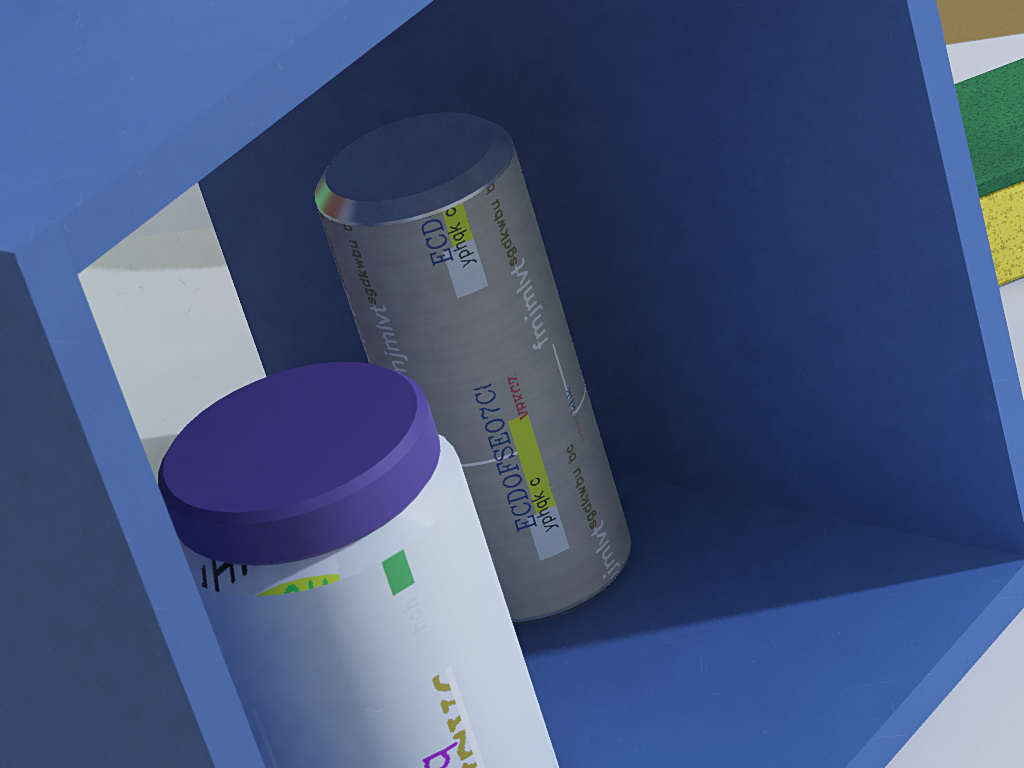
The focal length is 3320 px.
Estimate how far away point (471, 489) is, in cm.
87.2
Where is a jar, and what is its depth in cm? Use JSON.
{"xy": [350, 577], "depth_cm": 75.3}
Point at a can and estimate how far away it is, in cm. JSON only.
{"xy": [480, 345], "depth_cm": 85.0}
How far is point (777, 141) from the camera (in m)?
0.836
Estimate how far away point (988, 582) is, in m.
0.860
